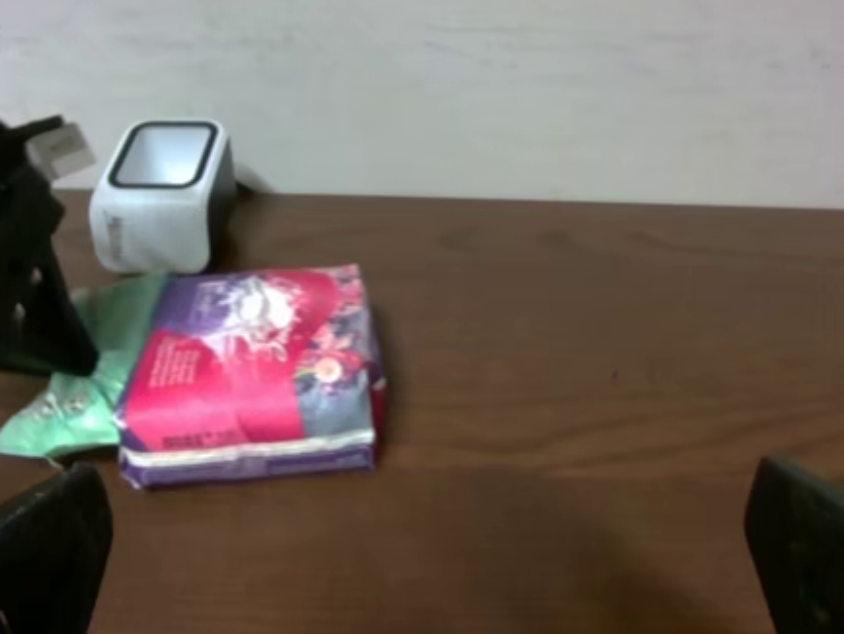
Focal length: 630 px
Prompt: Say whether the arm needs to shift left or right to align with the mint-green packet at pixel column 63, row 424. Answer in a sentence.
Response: In the photo, the mint-green packet at pixel column 63, row 424 is found to the left of the gripper.

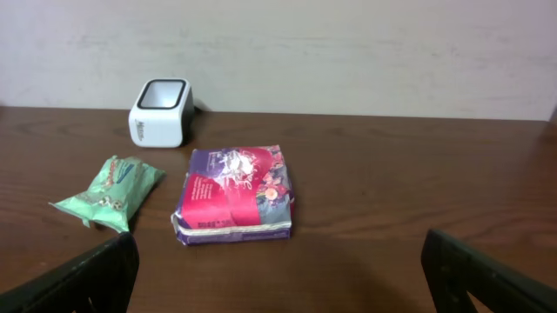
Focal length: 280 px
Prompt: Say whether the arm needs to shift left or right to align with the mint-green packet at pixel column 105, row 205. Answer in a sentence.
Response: In the photo, the mint-green packet at pixel column 105, row 205 is found to the left of the gripper.

